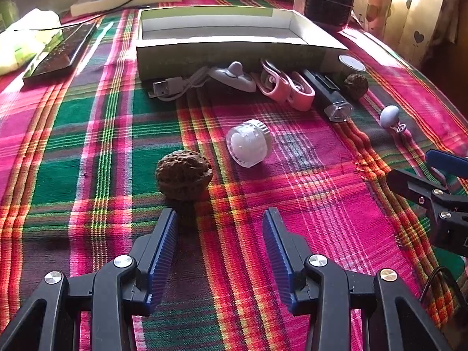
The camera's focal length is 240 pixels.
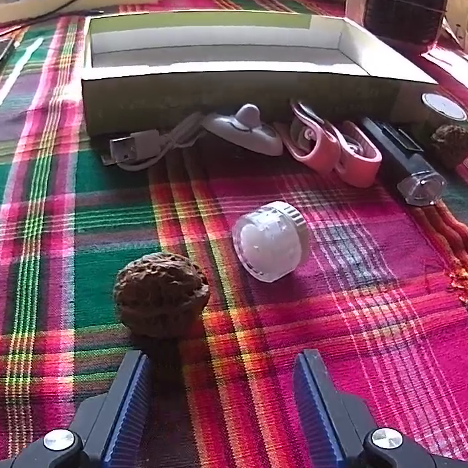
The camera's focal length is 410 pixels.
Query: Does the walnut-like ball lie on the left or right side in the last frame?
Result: Right
